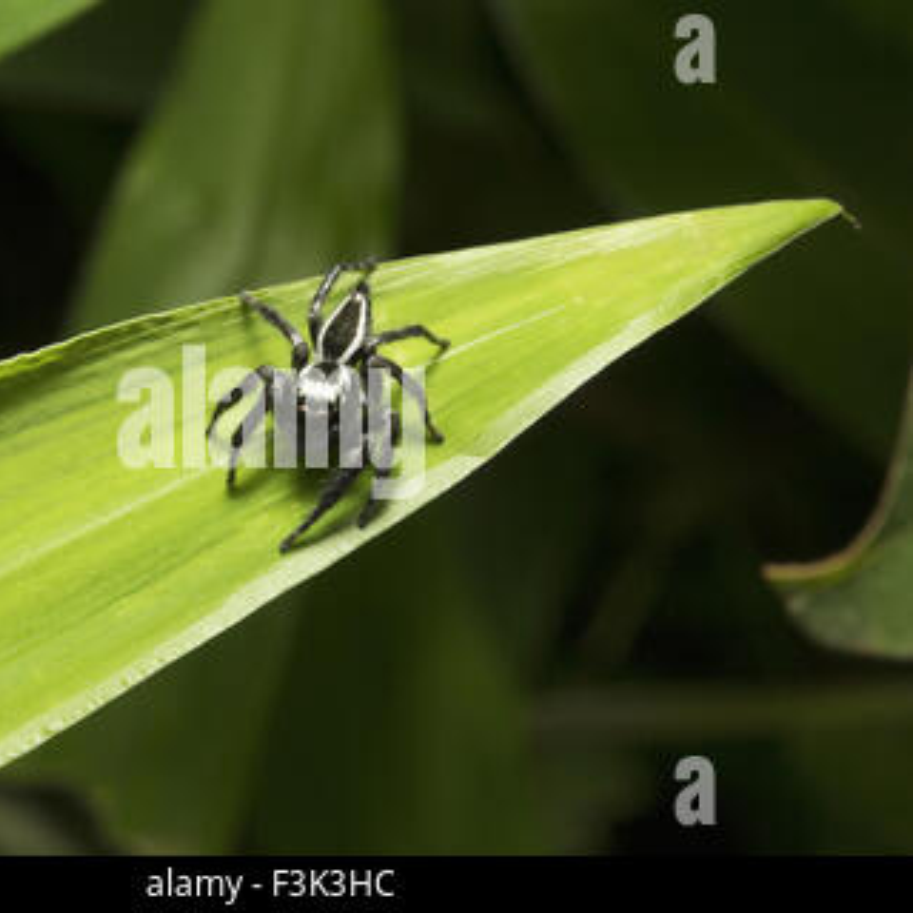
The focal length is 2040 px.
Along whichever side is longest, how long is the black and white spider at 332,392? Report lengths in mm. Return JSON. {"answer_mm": 14}
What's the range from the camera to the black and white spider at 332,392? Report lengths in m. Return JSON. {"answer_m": 0.101}
